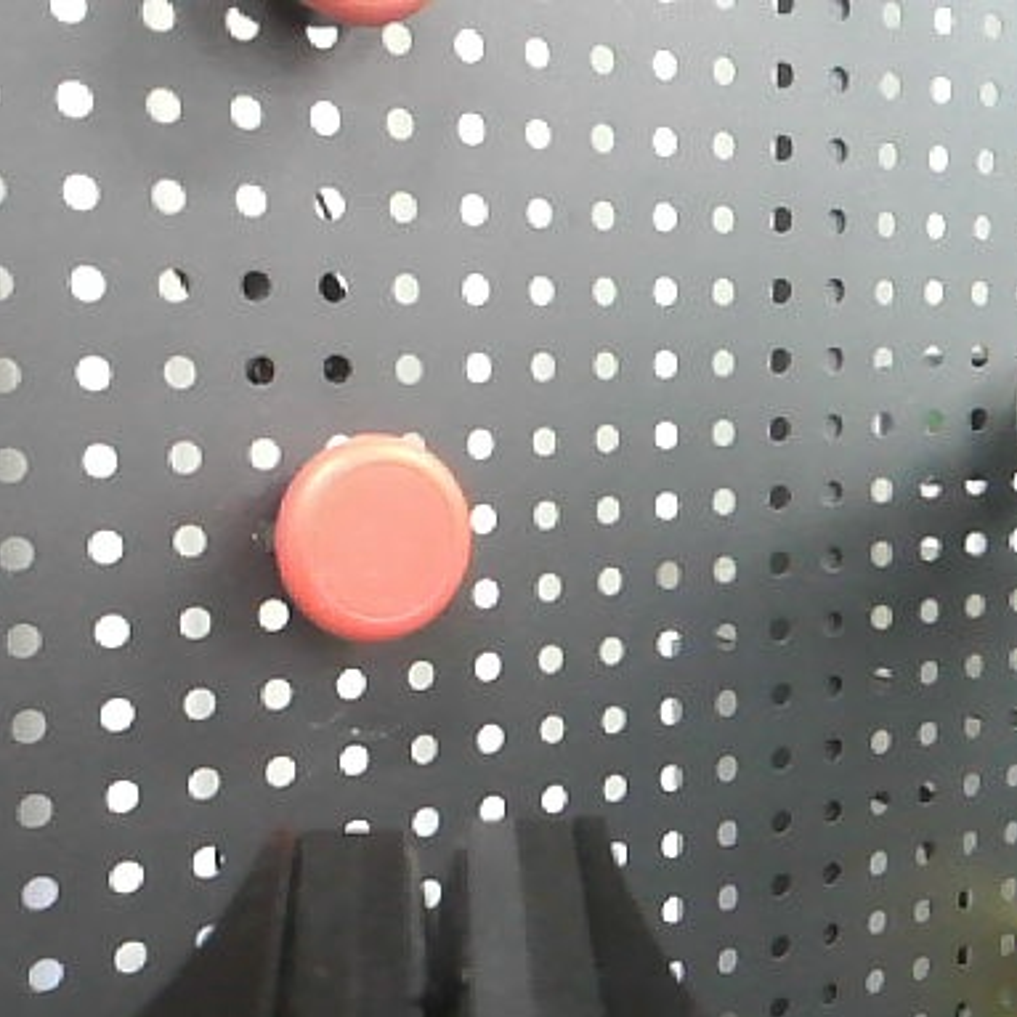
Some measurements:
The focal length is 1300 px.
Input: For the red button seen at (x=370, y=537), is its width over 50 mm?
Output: no
